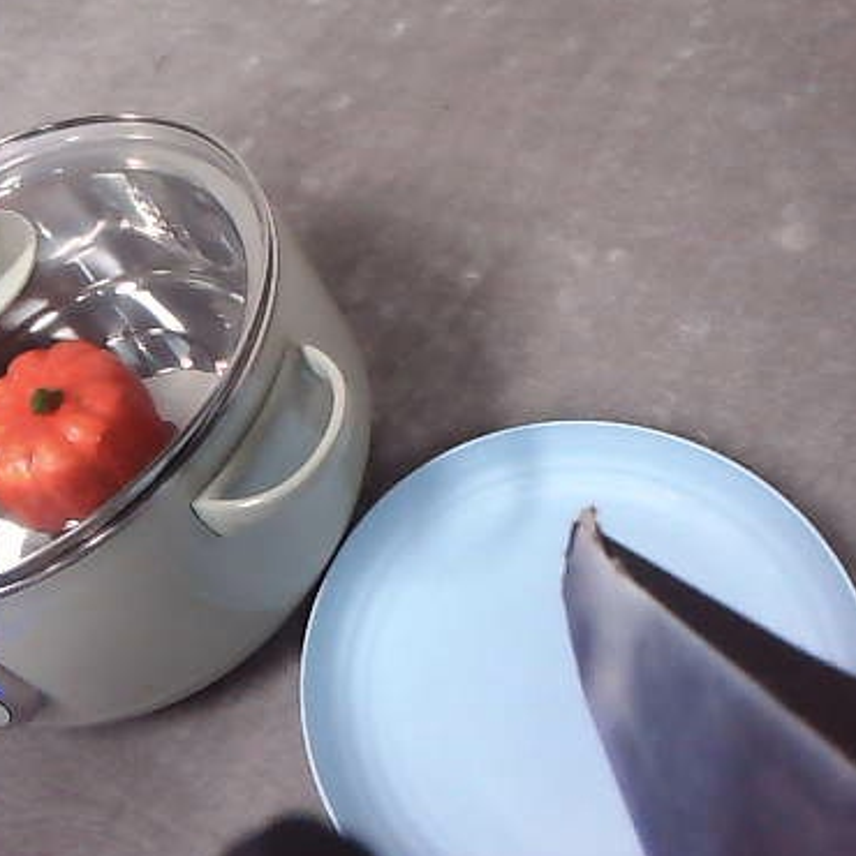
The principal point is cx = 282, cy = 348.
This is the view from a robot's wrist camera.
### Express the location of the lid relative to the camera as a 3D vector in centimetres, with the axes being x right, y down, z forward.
[-7.9, -5.5, 49.9]

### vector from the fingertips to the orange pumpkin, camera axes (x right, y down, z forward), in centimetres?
[-8.5, 0.5, 27.5]

